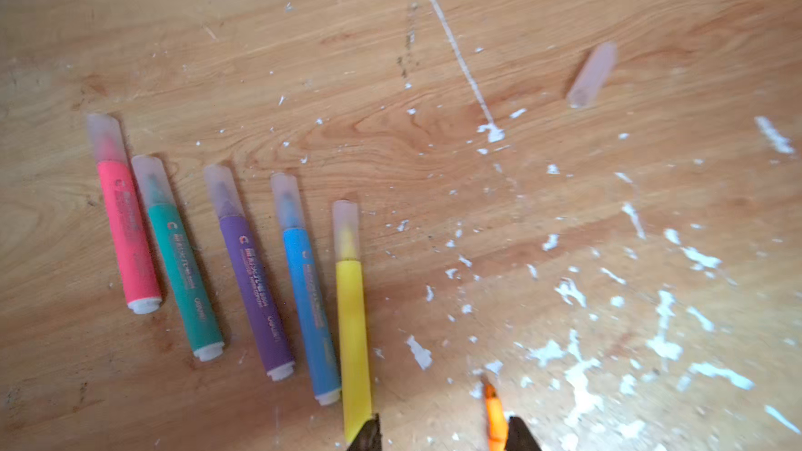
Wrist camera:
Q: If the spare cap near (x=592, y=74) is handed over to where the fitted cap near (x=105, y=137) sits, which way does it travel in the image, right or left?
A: left
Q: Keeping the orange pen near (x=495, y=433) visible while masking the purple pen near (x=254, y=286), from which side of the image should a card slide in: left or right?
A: left
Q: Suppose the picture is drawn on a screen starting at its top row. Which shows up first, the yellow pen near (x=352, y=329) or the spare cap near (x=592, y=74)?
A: the spare cap
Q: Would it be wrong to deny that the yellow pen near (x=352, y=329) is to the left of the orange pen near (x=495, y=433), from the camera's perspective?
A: yes
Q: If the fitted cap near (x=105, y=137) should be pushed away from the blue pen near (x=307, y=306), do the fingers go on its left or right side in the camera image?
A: right
